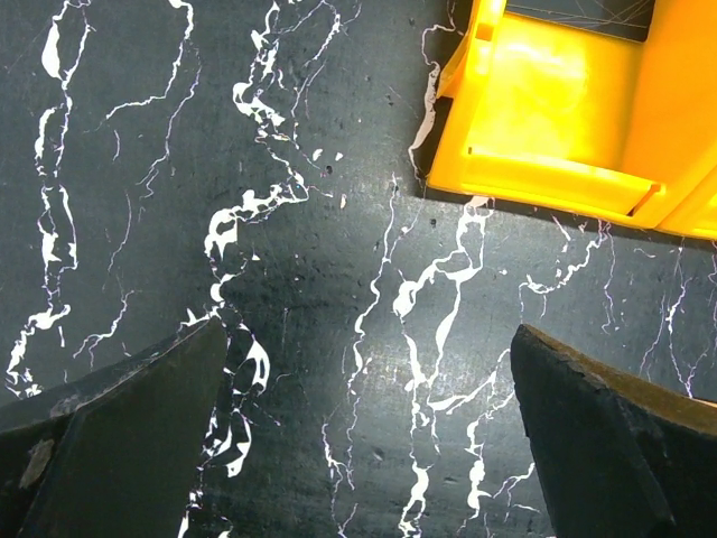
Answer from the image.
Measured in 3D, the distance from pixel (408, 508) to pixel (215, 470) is 4.4 in.
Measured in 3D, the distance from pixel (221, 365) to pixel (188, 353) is 1.2 in.
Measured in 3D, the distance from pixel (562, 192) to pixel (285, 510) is 9.0 in.
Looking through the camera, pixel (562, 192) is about 9.2 in away.
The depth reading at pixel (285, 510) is 10.8 in.
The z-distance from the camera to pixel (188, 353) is 4.7 in.
